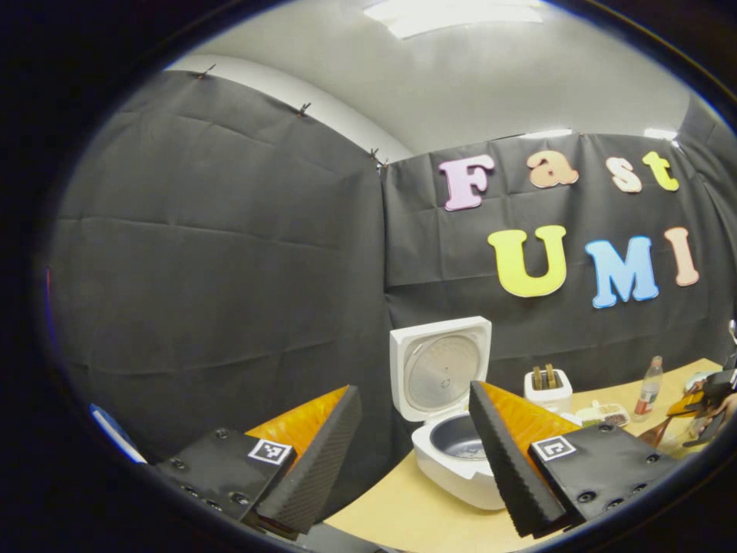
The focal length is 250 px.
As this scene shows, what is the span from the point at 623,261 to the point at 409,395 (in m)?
1.02

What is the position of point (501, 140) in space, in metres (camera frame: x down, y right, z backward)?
(-0.870, 0.692, -1.012)

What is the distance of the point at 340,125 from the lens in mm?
2081

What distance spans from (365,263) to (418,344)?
76.6 centimetres

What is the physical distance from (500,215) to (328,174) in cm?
83.5

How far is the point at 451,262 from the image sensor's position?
107.4 cm

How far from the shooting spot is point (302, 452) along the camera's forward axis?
74 millimetres

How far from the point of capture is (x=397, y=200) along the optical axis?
1.35 metres

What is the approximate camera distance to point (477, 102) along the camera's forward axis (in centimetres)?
186.4

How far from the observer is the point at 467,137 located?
8.330 feet

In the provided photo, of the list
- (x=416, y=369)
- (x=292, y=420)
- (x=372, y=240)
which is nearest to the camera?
(x=292, y=420)

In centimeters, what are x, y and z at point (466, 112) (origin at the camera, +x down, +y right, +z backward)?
(-220.6, 102.1, -208.9)

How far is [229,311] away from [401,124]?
3.08 m

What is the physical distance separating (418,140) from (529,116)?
1.54m

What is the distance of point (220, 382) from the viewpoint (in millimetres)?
538

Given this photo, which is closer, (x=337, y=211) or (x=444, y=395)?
(x=444, y=395)

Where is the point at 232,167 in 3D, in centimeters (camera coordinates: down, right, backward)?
(-39.8, -46.6, -64.4)

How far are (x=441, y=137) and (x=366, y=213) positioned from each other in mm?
2395

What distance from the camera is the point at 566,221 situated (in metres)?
0.77

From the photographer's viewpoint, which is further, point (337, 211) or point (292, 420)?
point (337, 211)

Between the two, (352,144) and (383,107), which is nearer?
(352,144)

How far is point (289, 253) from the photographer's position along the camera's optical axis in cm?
84.6

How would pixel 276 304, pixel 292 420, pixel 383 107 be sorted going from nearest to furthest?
pixel 292 420
pixel 276 304
pixel 383 107
